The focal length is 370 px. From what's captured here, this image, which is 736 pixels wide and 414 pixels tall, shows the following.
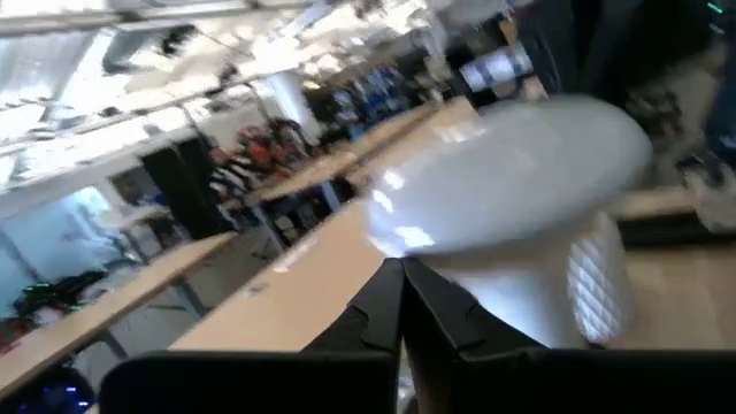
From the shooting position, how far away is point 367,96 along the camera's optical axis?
4902 mm

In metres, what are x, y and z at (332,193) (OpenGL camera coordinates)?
(-0.266, 0.115, -2.660)

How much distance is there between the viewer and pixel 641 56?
157 mm

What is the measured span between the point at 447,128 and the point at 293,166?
185.3cm

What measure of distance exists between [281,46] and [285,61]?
20.9 cm

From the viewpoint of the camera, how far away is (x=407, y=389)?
1.491 ft

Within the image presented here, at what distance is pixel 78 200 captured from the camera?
4.243 m

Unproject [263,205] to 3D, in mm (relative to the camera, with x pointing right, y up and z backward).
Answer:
(-932, 40, -3267)

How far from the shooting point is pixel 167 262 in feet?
7.511

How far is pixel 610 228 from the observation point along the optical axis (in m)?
0.390

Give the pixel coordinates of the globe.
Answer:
[518,184]

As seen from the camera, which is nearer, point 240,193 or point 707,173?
point 707,173

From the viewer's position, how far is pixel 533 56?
19.3 centimetres

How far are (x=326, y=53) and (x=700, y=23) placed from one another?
558.8cm

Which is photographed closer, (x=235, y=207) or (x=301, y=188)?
(x=301, y=188)

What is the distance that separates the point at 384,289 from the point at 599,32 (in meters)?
0.147

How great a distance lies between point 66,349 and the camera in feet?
4.916

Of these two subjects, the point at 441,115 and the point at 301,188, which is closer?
the point at 301,188
